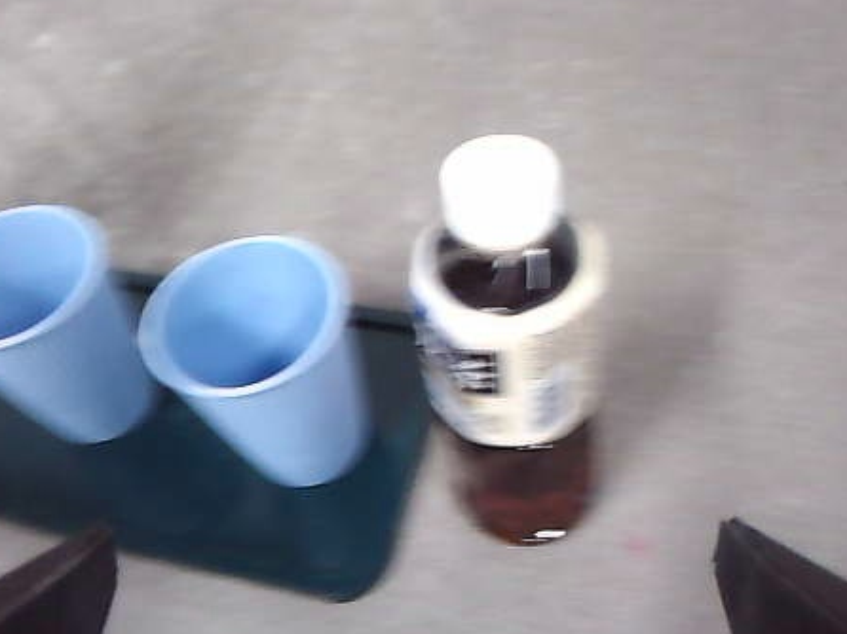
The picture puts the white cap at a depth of twenty-five centimetres.
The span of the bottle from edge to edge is six centimetres.
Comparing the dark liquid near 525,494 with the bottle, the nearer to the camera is the bottle.
